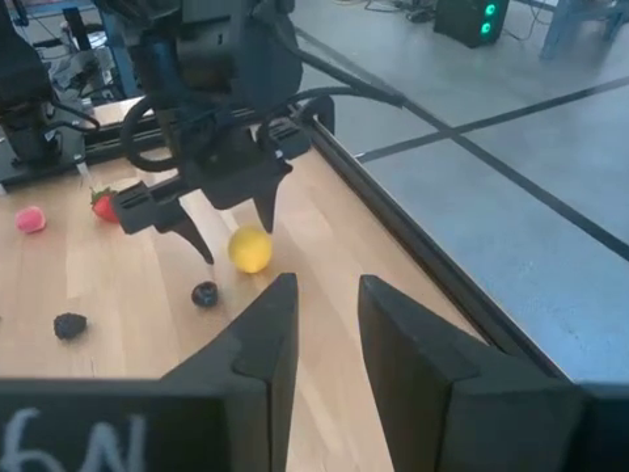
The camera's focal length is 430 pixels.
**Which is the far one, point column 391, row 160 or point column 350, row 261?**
point column 391, row 160

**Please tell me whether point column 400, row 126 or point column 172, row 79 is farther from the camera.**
point column 400, row 126

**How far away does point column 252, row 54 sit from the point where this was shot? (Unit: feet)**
0.9 ft

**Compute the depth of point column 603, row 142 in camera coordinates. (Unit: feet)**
7.6 ft

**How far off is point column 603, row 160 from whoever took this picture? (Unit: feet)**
7.2 ft

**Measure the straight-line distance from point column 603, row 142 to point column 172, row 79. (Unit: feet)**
8.5 ft

